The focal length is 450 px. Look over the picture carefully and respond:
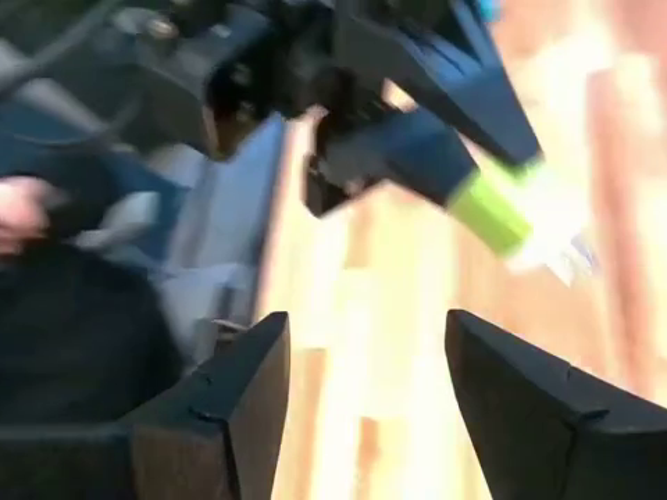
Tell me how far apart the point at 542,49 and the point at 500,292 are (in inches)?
8.50

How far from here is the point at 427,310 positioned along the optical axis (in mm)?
347

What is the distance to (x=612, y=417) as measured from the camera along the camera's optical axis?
0.058m

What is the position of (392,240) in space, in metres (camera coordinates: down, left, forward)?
(-0.008, -0.052, 0.395)

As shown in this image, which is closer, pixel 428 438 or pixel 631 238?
pixel 631 238

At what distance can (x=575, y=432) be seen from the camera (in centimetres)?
5.9

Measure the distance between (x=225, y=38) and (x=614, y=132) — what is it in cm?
28.0

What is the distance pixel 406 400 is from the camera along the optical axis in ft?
1.077

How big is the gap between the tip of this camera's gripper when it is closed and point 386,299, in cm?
26.8

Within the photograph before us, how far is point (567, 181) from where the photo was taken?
12.55 inches

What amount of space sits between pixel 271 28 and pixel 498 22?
0.332 m

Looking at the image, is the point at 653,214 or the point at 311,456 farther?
the point at 311,456

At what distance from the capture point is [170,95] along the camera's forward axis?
165mm

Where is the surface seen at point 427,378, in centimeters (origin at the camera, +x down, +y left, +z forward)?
(9.3, -6.8, 32.5)

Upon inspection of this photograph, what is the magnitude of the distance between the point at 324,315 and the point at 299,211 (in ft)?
0.435

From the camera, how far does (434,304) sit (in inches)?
13.60

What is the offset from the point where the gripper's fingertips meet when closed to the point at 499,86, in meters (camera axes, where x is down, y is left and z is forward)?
(-0.075, -0.046, 0.045)

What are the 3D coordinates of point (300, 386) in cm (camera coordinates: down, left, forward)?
(12.0, 2.8, 39.4)

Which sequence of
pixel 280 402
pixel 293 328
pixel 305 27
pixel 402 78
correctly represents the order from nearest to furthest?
1. pixel 280 402
2. pixel 402 78
3. pixel 305 27
4. pixel 293 328

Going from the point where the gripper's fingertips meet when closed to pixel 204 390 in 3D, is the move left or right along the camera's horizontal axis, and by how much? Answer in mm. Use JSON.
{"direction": "left", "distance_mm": 30}

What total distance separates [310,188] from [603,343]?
19.7 cm

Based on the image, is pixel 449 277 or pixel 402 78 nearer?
pixel 402 78

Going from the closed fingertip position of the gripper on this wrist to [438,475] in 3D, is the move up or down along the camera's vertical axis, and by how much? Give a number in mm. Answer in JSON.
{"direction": "down", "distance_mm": 130}

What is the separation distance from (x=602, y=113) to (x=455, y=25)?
8.81 inches

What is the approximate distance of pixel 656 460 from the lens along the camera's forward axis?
0.152 ft

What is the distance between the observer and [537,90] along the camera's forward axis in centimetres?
36.4

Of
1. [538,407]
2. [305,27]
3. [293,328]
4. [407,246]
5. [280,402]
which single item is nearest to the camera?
[538,407]
